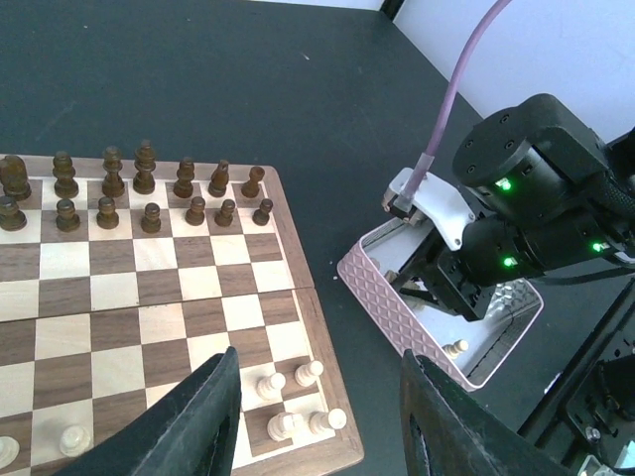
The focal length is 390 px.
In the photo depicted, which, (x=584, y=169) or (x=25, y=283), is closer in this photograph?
(x=584, y=169)

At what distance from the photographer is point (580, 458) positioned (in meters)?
0.392

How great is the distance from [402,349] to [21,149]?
388mm

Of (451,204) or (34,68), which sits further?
(34,68)

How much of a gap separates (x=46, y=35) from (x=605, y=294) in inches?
31.62

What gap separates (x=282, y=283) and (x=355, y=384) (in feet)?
0.363

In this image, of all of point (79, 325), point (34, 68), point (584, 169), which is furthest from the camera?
point (34, 68)

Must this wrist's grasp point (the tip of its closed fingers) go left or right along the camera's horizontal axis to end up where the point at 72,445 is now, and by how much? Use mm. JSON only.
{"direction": "left", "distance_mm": 137}

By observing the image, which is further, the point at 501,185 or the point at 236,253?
the point at 236,253

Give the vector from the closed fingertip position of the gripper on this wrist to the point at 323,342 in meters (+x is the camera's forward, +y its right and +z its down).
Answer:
(0.229, 0.003, 0.052)

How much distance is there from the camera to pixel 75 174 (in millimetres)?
318

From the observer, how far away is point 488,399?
391mm

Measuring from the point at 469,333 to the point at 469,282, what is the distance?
0.125m

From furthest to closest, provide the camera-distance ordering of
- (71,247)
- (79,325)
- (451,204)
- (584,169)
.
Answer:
(451,204), (71,247), (79,325), (584,169)

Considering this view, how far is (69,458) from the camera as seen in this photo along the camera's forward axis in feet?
0.728

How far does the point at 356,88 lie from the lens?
1.997 ft

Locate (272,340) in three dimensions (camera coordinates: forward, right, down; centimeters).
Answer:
(30.8, -3.7, 7.9)

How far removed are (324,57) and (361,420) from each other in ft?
1.770

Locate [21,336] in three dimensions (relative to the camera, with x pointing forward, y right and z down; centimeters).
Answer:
(24.3, -18.8, 6.0)

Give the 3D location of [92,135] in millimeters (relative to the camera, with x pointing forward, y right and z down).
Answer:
(374, -219, -102)

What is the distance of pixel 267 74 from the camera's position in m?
0.538

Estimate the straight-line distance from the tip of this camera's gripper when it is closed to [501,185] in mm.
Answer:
191

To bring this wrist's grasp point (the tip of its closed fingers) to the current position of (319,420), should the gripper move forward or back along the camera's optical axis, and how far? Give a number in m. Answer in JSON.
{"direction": "forward", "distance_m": 0.182}

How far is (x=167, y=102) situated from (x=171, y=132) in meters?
0.047

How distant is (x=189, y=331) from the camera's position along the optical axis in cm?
28.6

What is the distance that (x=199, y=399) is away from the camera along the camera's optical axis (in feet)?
0.223

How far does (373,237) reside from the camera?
0.415 meters
